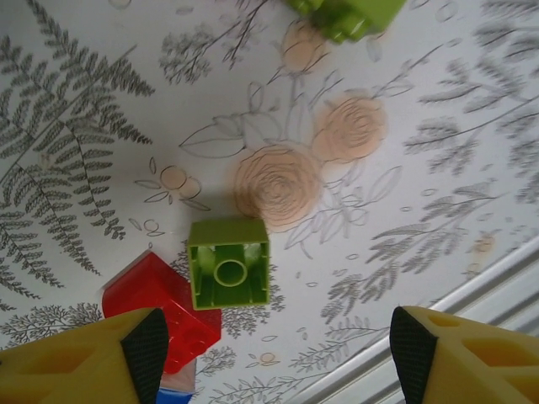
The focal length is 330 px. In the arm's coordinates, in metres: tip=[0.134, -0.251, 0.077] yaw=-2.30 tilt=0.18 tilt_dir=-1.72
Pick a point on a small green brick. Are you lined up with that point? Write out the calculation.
Small green brick: at (227, 248)
Going straight down, the gripper lands at: (261, 253)
Gap right in the image ≈ -0.014 m
Gap up in the image ≈ 0.001 m
Image right, in the arm's axes = (cos(yaw), sin(yaw)) = (cos(-2.30), sin(-2.30)) = (-0.666, -0.746)
Image up, in the arm's axes = (-sin(yaw), cos(yaw)) = (0.746, -0.666)
Move = gap right · image right + gap up · image up = -0.014 · (-0.666, -0.746) + 0.001 · (0.746, -0.666) = (0.010, 0.010) m
Target = tip + move = (0.134, -0.251) + (0.010, 0.010) = (0.144, -0.241) m
Length of the move = √(0.010² + 0.010²) = 0.014 m
Lined up (within 0.02 m)? 0.014 < 0.02, so yes
